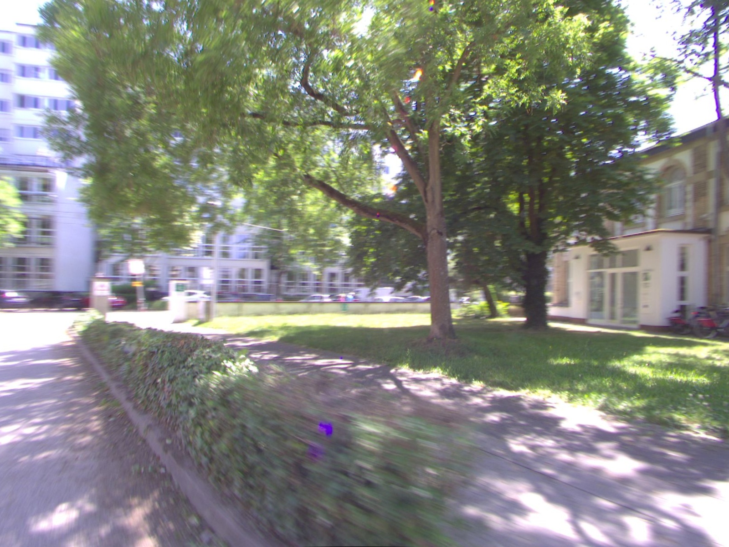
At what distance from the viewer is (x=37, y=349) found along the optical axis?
1073 centimetres

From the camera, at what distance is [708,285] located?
17.5 m

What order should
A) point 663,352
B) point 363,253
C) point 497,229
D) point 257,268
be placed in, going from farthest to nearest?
point 257,268 → point 363,253 → point 497,229 → point 663,352

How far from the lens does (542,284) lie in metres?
16.1

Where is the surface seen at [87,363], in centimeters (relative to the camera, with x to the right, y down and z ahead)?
(-533, 168, 848)

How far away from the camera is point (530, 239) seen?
16395 millimetres

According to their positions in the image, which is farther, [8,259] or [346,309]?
[8,259]

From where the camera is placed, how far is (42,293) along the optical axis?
3800 cm

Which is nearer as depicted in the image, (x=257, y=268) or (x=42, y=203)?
(x=42, y=203)

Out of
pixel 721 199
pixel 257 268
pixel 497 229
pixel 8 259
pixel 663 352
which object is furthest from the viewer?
pixel 257 268

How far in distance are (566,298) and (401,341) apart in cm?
1964

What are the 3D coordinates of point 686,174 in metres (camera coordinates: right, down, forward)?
(13.21, -3.88, 18.74)

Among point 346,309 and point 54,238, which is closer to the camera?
point 346,309

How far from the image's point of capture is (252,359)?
8177 mm

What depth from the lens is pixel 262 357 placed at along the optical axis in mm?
8488

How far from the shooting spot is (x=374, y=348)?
945cm

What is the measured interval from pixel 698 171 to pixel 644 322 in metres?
6.13

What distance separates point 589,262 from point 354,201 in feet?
49.5

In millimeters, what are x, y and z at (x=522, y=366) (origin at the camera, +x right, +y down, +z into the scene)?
(2752, 1557, 7847)

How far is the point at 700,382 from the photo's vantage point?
21.2 ft

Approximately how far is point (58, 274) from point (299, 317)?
99.5 feet

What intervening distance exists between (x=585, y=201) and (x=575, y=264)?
10.1m

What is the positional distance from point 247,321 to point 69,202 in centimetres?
3339
